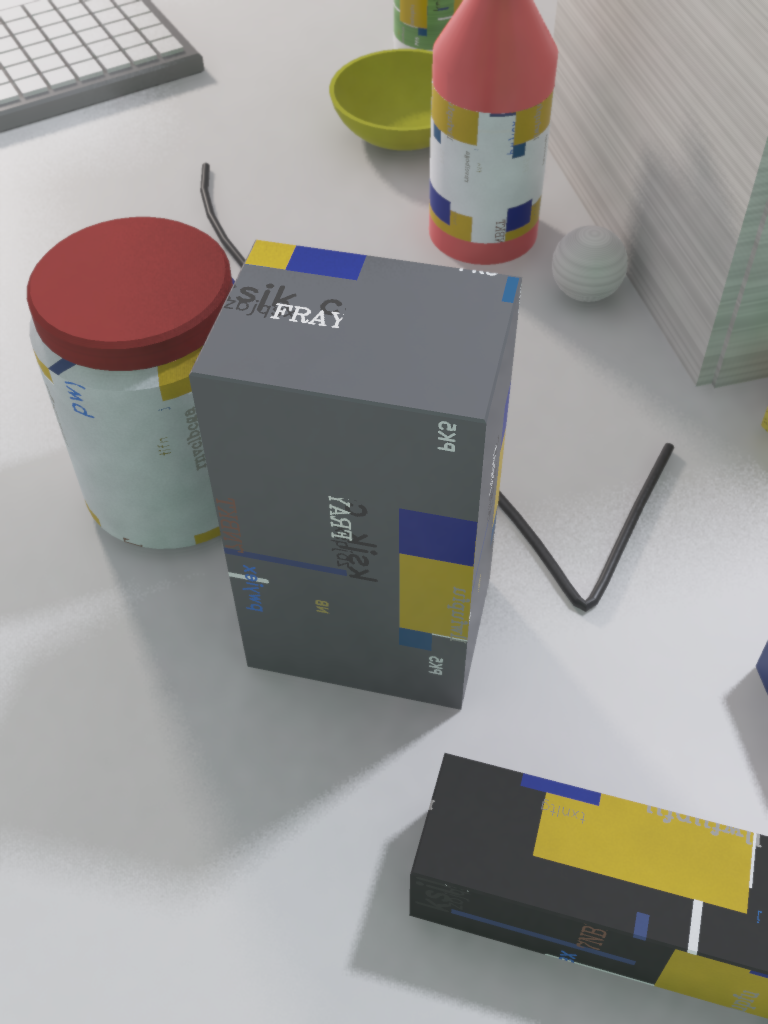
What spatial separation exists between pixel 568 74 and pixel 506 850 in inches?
18.03

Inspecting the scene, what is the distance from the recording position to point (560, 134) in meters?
0.675

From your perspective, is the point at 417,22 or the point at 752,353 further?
the point at 417,22

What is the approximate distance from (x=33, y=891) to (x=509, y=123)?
413 millimetres

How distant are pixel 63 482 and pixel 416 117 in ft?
1.141

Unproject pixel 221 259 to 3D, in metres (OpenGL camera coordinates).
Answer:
(-0.064, 0.099, -0.439)

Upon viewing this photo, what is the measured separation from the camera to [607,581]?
1.597 feet

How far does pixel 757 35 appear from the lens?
17.66 inches

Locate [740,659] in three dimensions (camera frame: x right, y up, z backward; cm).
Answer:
(14.8, -6.1, -46.6)

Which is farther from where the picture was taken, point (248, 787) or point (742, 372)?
point (742, 372)

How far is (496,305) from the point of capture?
1.159ft

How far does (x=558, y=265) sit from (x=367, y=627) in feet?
0.856

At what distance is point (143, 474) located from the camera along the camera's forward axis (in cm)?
45.9

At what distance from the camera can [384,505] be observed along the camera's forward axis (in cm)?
36.2

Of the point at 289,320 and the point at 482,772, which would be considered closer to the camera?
the point at 289,320

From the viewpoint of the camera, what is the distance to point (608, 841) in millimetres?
376

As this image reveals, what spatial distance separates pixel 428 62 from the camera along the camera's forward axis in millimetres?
720

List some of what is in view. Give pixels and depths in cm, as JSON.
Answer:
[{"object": "jar", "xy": [131, 370], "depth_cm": 41.9}, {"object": "box", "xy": [358, 462], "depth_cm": 34.9}]
